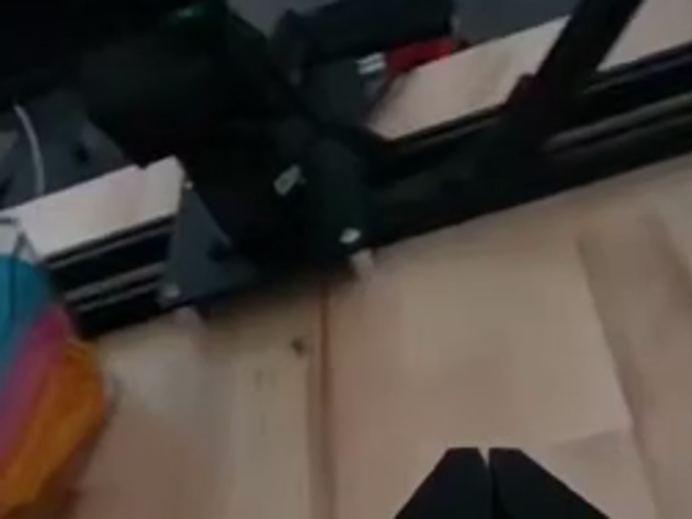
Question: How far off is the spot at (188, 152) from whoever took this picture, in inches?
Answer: Approx. 18.8 inches.

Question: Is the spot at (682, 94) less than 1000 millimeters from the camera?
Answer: Yes.

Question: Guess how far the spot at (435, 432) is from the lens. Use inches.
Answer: Approx. 15.4 inches.

